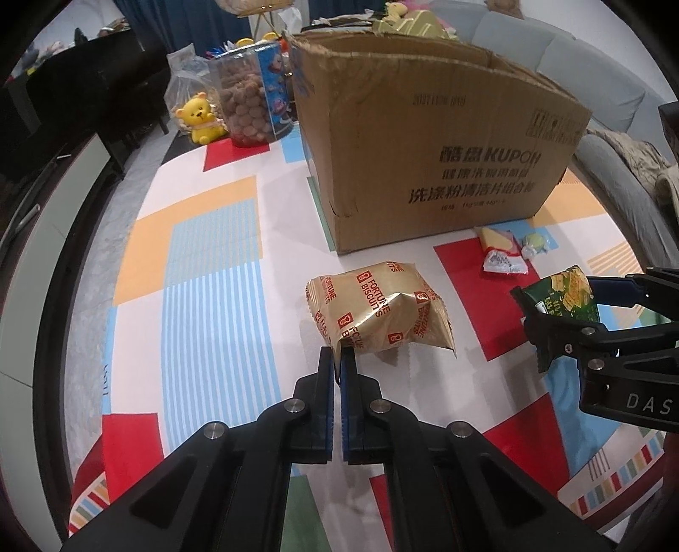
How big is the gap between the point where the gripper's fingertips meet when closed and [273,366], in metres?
0.062

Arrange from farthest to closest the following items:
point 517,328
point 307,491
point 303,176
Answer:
point 303,176
point 517,328
point 307,491

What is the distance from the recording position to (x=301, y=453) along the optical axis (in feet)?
0.222

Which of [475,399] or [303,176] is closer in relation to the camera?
[475,399]

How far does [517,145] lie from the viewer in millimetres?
131

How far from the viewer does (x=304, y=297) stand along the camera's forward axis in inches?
7.67

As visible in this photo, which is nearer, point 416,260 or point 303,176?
point 416,260

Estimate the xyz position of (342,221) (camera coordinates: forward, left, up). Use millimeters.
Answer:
(172, -4, 45)

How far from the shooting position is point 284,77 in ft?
0.820

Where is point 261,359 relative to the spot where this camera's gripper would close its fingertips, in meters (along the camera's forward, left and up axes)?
(0.043, 0.053, -0.015)

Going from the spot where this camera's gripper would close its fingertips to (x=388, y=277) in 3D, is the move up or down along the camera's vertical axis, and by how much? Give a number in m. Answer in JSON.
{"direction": "up", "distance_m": 0.040}

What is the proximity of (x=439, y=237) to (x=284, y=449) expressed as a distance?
0.207 m

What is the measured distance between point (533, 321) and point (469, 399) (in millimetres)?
71

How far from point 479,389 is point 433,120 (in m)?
0.172

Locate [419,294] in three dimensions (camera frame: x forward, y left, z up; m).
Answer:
(0.109, -0.036, -0.002)

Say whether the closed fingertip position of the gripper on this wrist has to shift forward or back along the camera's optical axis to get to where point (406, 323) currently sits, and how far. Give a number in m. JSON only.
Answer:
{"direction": "back", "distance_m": 0.018}

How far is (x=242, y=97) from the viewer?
0.800 feet

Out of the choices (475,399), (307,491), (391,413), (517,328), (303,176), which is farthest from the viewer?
(303,176)

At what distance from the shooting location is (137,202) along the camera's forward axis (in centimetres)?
94.8

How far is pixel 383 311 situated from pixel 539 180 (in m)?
0.203

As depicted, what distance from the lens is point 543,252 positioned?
20.5cm

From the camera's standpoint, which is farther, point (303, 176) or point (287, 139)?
point (287, 139)

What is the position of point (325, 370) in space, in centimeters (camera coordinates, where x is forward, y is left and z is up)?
(10.2, 0.4, -3.3)

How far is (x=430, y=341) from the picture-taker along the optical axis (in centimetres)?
11.4

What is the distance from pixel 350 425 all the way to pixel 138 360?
204 mm

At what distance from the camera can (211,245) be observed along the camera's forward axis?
0.745 ft

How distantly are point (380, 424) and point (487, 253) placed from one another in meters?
0.187
